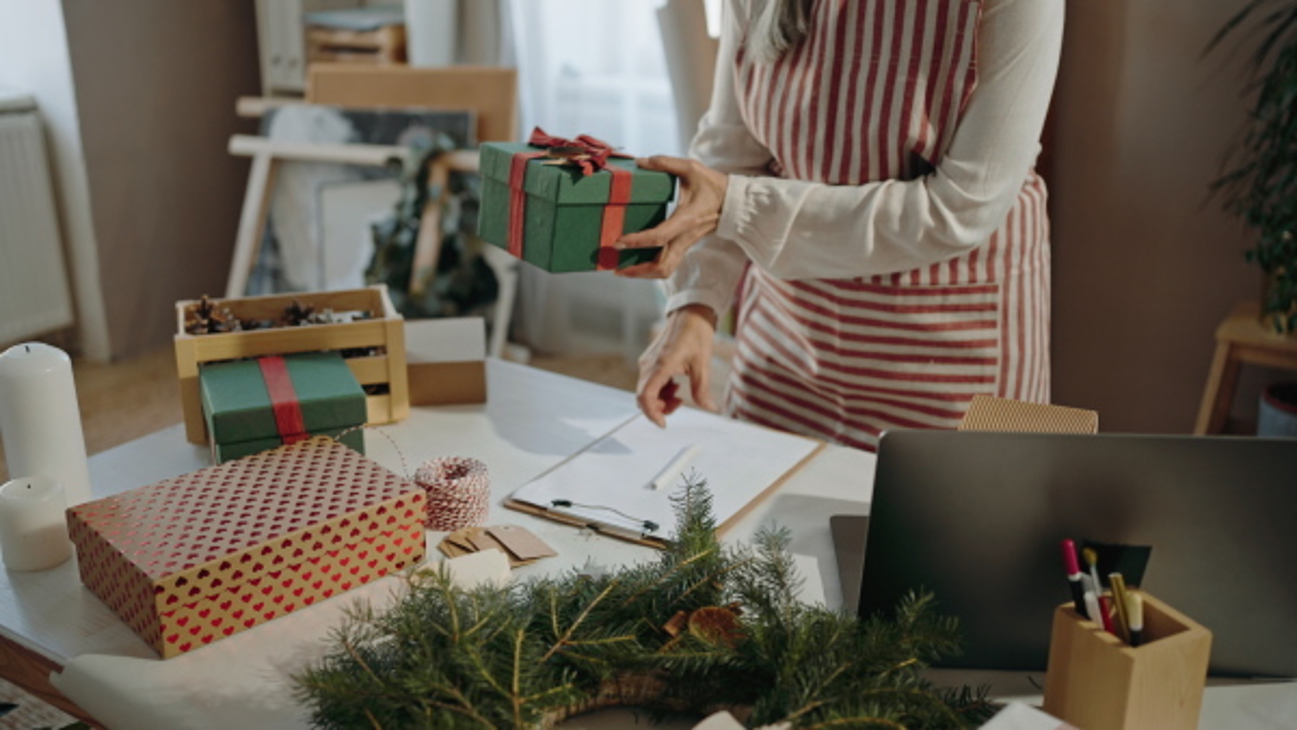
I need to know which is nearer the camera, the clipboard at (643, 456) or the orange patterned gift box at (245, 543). The orange patterned gift box.
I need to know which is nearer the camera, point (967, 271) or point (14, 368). Point (14, 368).
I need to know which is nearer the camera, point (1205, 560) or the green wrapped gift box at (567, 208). Point (1205, 560).
